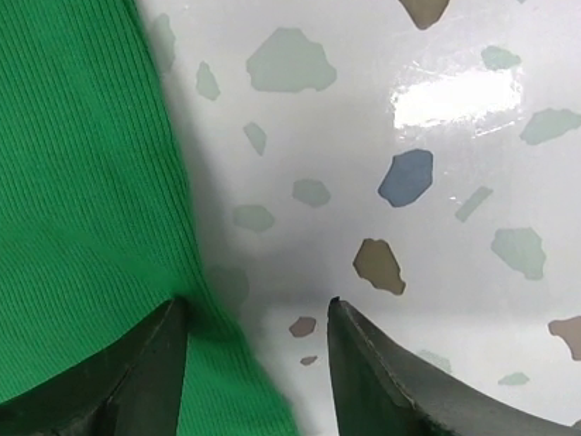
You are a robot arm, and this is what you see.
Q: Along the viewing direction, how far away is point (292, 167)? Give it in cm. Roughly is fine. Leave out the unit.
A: 14
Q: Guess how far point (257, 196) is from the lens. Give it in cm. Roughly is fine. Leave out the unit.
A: 14
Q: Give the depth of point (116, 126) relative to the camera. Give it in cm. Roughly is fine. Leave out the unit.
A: 13
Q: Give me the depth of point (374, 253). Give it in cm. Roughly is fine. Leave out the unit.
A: 15
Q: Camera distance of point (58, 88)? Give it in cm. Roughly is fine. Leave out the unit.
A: 13
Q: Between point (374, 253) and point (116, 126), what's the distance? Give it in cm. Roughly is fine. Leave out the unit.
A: 7
